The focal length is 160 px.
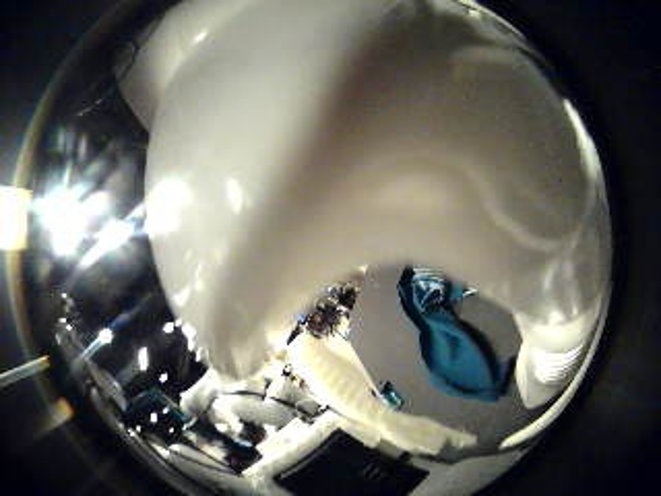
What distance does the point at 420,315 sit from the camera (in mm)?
273

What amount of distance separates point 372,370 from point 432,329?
0.864 feet

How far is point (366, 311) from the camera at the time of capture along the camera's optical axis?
0.645 metres

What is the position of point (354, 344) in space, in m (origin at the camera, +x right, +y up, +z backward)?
(0.109, -0.430, -0.599)

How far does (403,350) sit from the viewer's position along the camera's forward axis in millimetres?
307

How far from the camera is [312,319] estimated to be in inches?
178.49

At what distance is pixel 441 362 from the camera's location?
18.2cm

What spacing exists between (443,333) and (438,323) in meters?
0.023

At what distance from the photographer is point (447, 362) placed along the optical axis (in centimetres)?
17.2

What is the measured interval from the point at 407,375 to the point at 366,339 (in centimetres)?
28.1

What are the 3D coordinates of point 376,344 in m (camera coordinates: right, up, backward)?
(0.154, -0.319, -0.436)

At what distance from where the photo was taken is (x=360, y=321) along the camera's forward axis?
2.171 feet

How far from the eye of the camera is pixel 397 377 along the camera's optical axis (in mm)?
270

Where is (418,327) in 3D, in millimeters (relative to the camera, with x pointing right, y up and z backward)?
(172, -160, -252)

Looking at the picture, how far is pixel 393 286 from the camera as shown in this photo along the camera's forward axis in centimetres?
51.3
